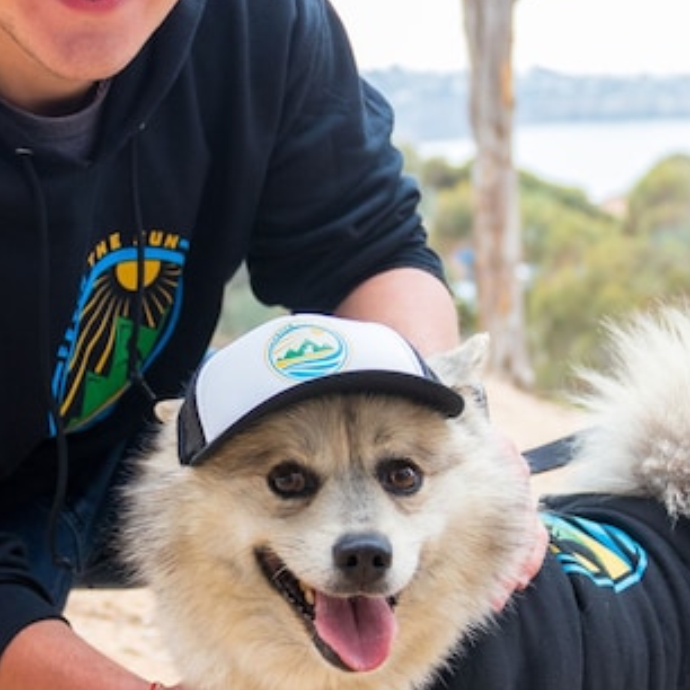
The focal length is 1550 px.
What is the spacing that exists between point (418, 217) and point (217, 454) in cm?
83

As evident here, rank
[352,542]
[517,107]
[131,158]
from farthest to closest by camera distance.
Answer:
[517,107], [131,158], [352,542]

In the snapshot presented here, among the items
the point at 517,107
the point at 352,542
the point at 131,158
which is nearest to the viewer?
the point at 352,542

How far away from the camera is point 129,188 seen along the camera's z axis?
231cm

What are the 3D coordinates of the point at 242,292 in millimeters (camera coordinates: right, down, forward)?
(-581, -300, 8773)

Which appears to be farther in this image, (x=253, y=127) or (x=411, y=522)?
(x=253, y=127)

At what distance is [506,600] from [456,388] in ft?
0.91

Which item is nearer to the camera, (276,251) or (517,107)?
(276,251)

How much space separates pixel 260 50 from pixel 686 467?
0.91 metres

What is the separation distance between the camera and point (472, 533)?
197cm

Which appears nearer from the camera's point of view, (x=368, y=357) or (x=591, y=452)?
(x=368, y=357)

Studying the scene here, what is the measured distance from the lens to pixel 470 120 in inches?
383

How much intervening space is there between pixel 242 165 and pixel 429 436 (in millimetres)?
642

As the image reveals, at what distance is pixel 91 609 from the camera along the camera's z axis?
4164mm

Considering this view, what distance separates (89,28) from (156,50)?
279 mm

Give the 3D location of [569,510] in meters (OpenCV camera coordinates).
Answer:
(0.33, 0.24, 2.31)

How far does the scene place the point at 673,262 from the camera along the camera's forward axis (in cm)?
1422

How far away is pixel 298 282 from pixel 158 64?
0.51m

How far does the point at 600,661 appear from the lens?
1957 mm

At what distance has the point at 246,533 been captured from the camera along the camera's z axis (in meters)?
1.90

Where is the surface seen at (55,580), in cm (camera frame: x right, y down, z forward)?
(-46, 37, 247)

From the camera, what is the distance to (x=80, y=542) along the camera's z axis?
249 cm

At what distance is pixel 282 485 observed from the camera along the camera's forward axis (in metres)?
1.90
